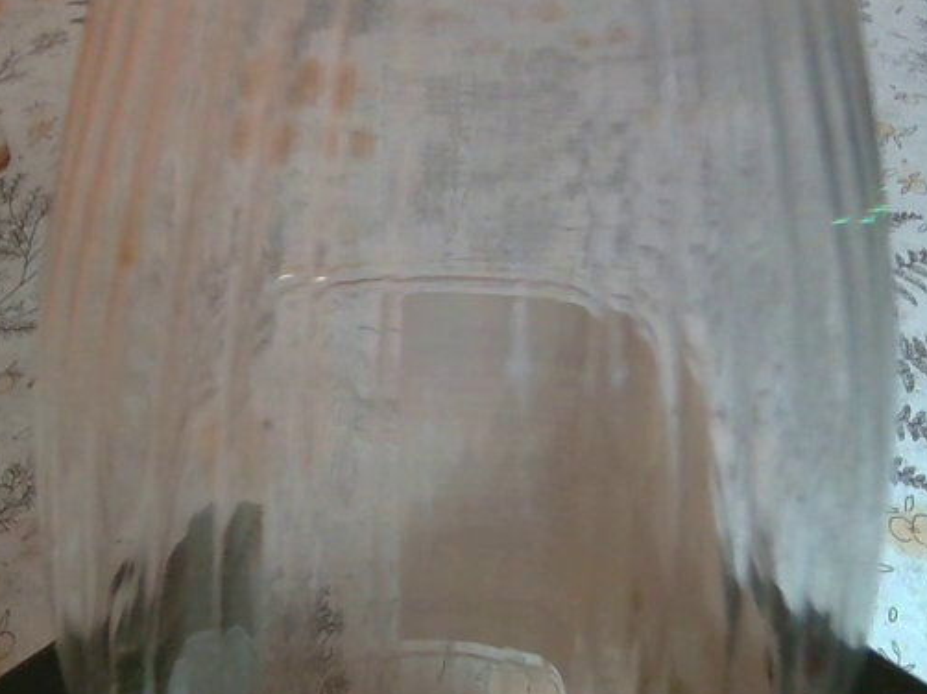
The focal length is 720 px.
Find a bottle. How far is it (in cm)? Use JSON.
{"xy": [468, 323], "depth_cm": 22.7}
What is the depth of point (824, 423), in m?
0.202
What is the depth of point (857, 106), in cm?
29.6
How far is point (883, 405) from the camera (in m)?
0.208
